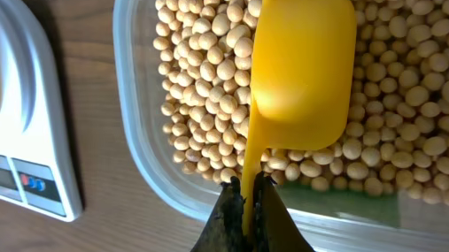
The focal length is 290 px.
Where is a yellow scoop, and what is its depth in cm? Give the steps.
Location: (305, 38)
Endpoints: (250, 107), (347, 115)
Apparent size = sqrt((347 - 250)^2 + (115 - 107)^2) = 97 px
Actual size ≈ 3.3 cm
Depth = focal length * actual size / apparent size = 290 * 3.3 / 97 = 9.9 cm
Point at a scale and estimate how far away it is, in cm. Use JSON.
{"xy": [19, 144], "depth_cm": 26.9}
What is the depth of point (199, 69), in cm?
12.5
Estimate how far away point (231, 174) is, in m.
0.124
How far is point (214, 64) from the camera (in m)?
0.121
